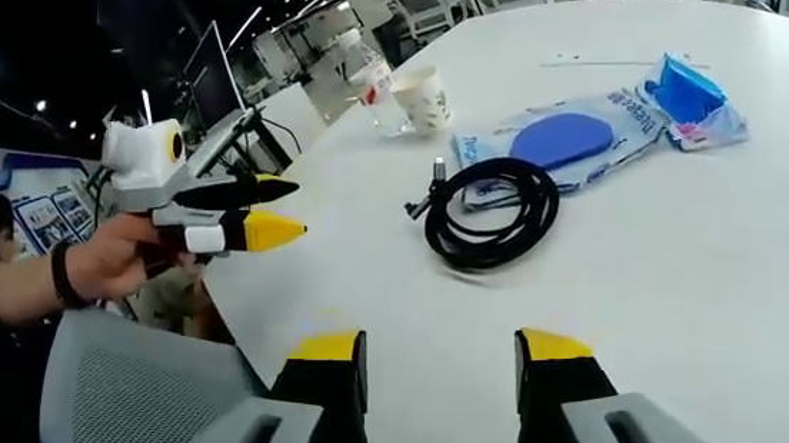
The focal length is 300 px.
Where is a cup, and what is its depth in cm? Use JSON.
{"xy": [419, 92], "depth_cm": 35.5}
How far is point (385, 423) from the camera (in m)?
0.16
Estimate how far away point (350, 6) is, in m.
2.85
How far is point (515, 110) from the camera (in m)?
0.37
